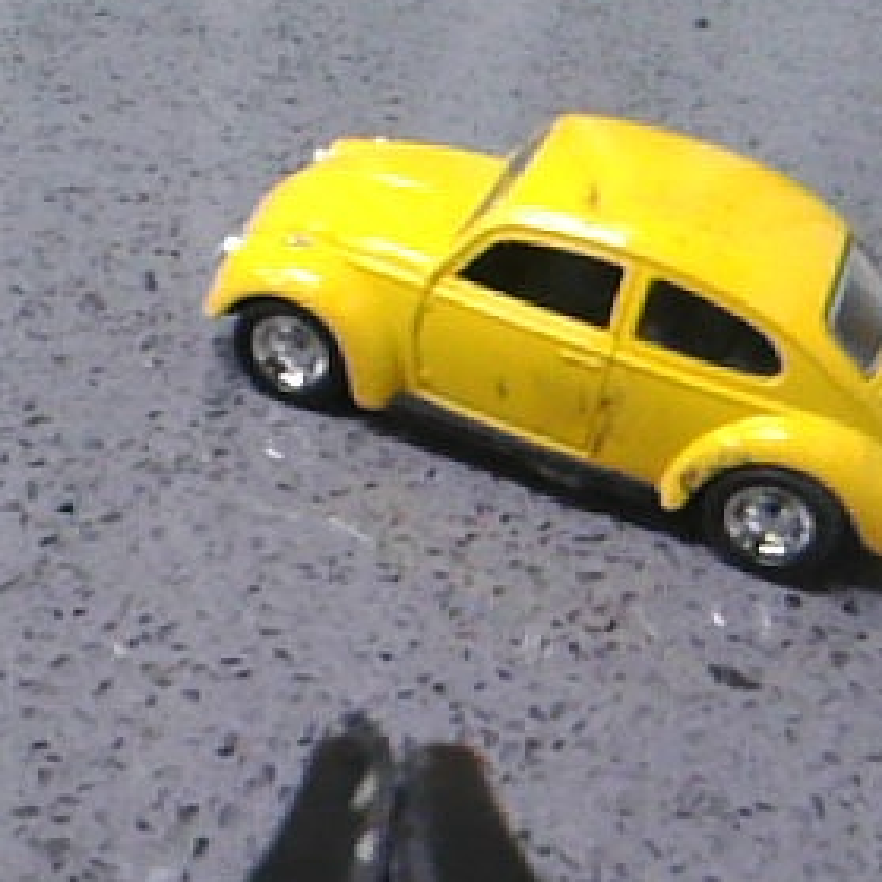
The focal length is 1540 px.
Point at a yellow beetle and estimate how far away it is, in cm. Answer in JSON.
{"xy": [614, 343], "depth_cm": 19.8}
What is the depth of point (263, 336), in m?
0.218
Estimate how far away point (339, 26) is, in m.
0.322
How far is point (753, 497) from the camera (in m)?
0.200
